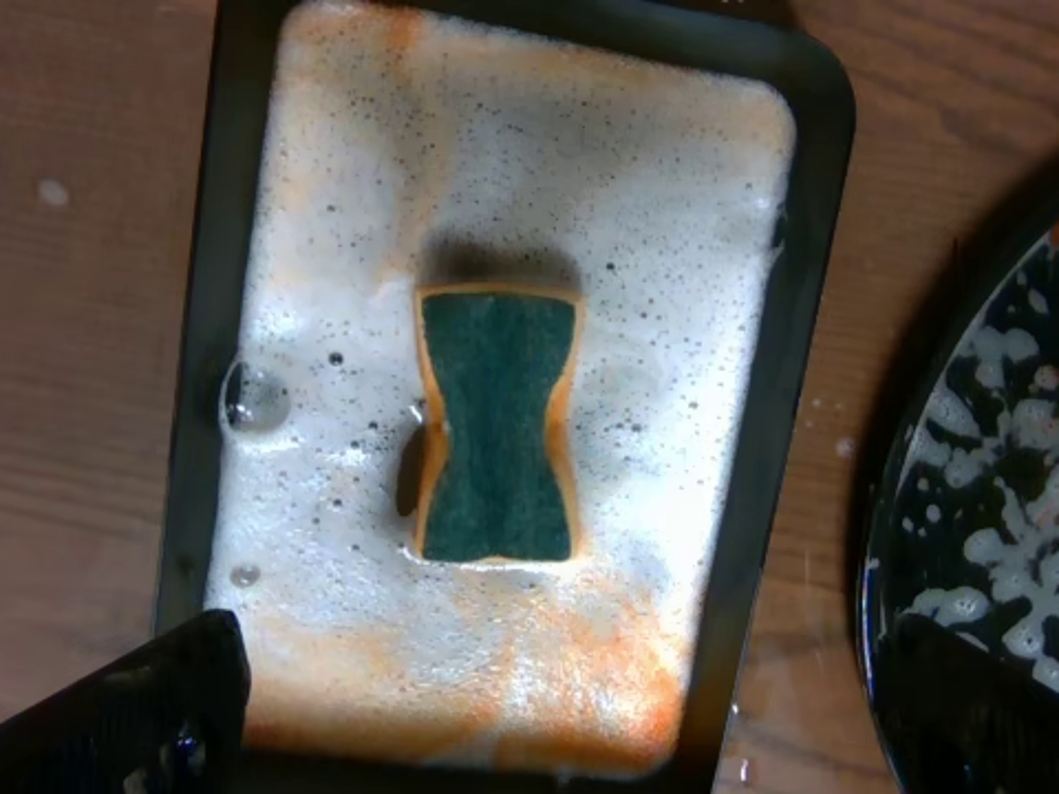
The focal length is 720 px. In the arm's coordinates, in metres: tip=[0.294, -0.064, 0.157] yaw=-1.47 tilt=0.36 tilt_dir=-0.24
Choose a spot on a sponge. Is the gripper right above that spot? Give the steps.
Sponge: at (495, 424)
Going straight down, the gripper lands at: (508, 456)
Offset right in the picture ≈ -0.004 m
Offset up in the picture ≈ 0.010 m
Picture right, in the arm's axes = (cos(yaw), sin(yaw)) = (cos(-1.47), sin(-1.47)) = (0.101, -0.995)
Picture up, in the arm's axes = (-sin(yaw), cos(yaw)) = (0.995, 0.101)
Move = offset right × picture right + offset up × picture up = -0.004 × (0.101, -0.995) + 0.010 × (0.995, 0.101) = (0.010, 0.005) m
New position = tip + move = (0.294, -0.064) + (0.010, 0.005) = (0.304, -0.059) m
Length of the move = √(0.010² + 0.005²) = 0.011 m
Lined up (within 0.02 m)? 0.011 < 0.02, so yes
